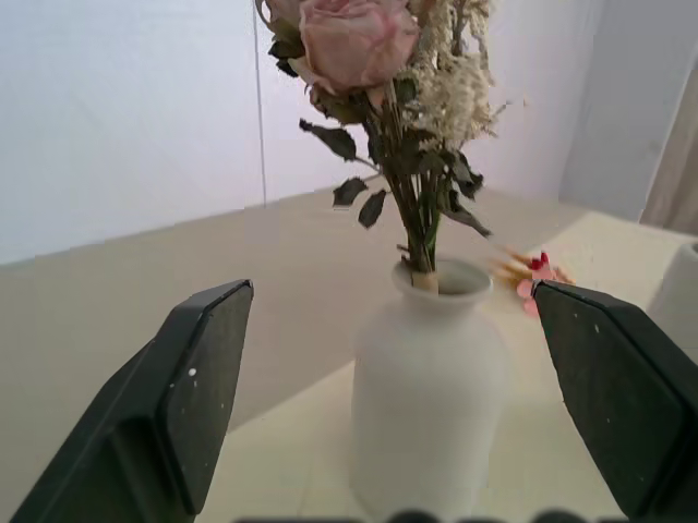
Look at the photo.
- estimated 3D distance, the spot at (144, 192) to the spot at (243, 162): 6.2 in.
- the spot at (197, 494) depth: 2.7 in.
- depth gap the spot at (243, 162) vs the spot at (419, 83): 20.0 in.
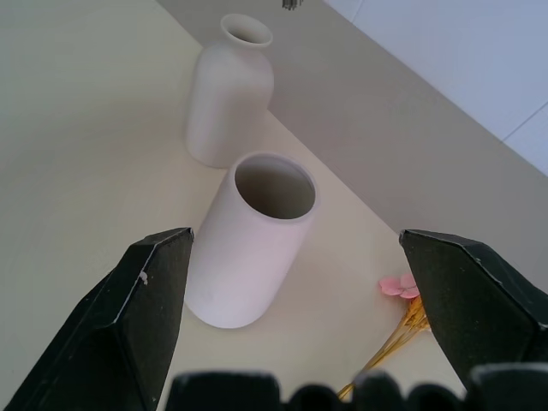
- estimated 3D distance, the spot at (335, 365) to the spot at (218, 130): 9.7 in.
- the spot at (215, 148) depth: 14.0 in.
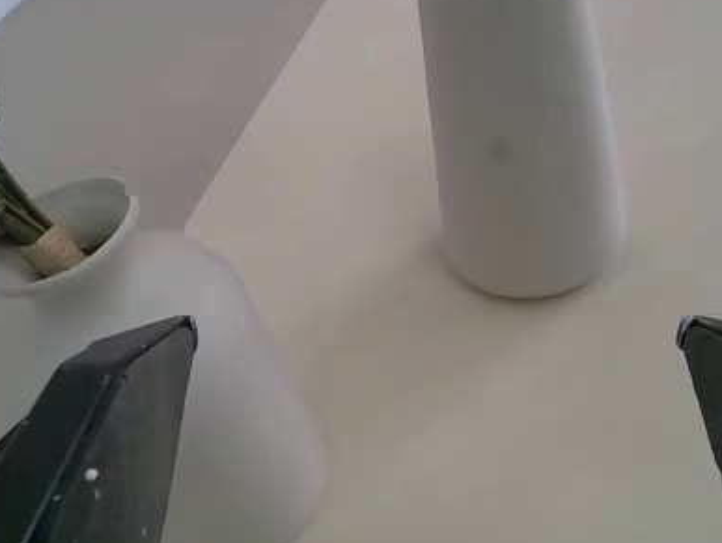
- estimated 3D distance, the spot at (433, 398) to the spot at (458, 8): 5.9 in.
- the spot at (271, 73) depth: 21.1 in.
